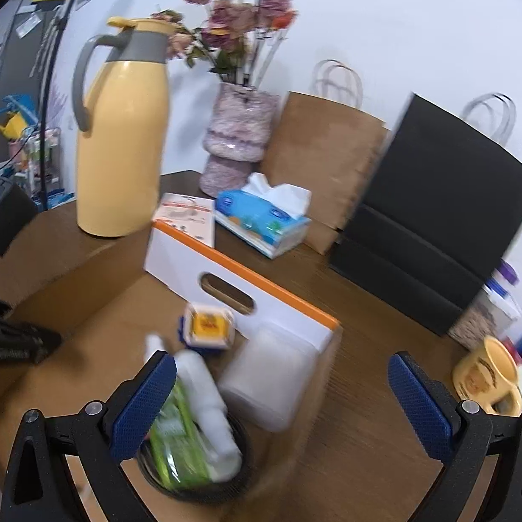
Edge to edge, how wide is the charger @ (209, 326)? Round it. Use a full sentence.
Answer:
To grasp the charger @ (209, 326), the gripper must open about 4cm.
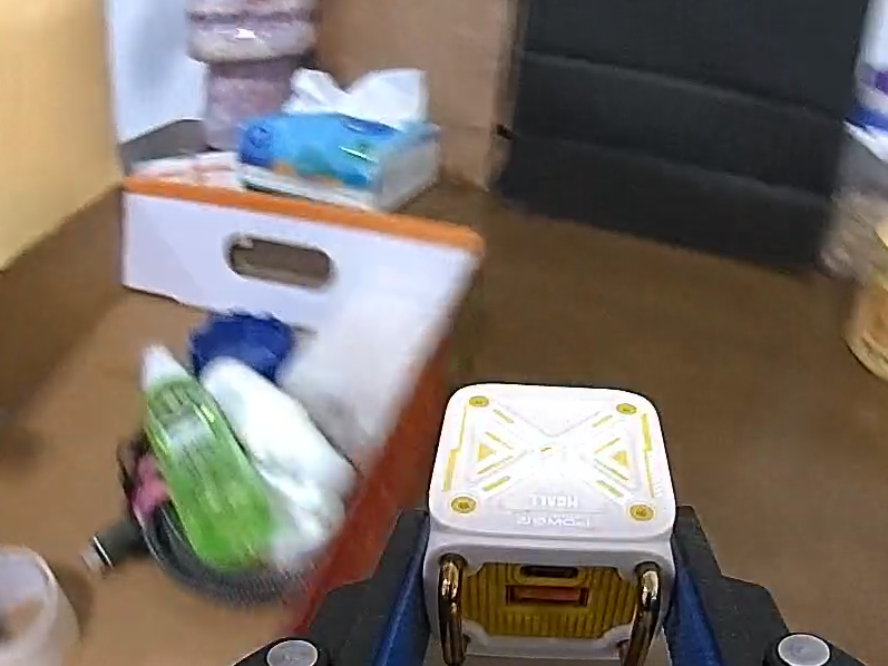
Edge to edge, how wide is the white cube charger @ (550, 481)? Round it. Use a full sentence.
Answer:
To grasp the white cube charger @ (550, 481), the gripper must open about 4cm.
